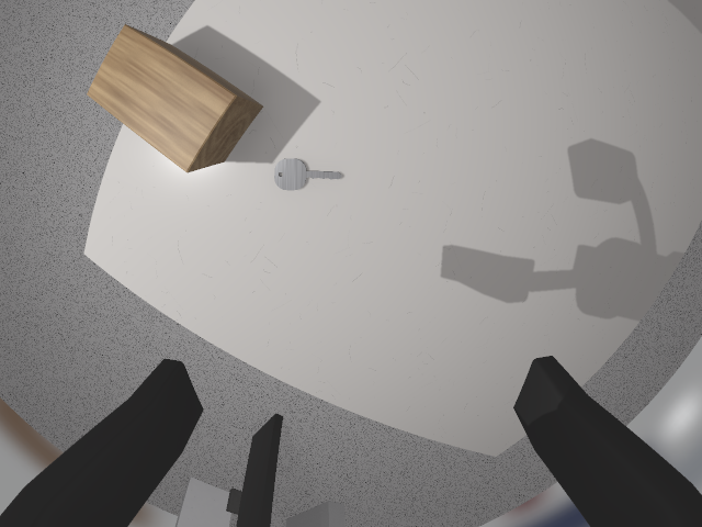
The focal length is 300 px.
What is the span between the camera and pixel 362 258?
27.4cm

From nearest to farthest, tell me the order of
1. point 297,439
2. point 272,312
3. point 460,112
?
point 460,112
point 272,312
point 297,439

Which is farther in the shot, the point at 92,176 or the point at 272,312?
the point at 92,176

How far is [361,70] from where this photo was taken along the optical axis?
207mm

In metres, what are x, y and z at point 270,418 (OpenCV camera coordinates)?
(-0.443, 0.853, 1.455)

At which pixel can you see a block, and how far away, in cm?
(172, 100), 14.4 cm

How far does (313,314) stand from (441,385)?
0.196 meters

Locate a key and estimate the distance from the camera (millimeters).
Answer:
[297,174], 236 millimeters

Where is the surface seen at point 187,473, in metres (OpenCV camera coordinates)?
(-1.376, 1.762, 1.812)

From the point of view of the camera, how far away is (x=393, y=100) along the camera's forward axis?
0.716ft

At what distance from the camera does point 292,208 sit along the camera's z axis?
0.825ft

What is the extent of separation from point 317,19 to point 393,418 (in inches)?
18.22

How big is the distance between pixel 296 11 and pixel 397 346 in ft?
1.120

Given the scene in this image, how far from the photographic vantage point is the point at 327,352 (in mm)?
318

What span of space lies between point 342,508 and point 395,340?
2.633 meters

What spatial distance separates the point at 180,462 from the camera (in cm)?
173.0

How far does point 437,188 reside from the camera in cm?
25.1

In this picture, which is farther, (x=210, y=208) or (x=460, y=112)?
(x=210, y=208)

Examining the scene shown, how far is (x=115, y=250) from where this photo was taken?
25.5 cm
